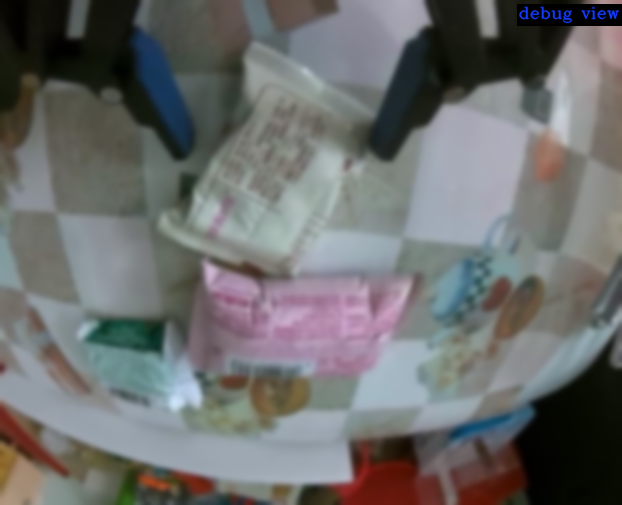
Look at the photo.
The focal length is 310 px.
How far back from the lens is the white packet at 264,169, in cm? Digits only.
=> 10.6
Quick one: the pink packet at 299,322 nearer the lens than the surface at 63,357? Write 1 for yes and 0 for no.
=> 1
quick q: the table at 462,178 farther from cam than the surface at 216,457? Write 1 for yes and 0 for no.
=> 0
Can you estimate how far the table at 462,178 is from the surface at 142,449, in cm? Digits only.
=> 31.6
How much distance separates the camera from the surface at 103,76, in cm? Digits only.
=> 5.6
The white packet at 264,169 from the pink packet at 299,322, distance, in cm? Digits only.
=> 6.3
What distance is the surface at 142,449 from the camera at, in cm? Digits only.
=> 20.2
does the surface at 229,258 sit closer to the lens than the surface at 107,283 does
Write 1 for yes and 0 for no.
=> 1
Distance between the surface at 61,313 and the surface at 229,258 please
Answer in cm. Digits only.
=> 14.6
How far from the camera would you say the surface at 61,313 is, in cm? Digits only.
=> 15.4
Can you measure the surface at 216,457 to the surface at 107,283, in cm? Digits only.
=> 18.2
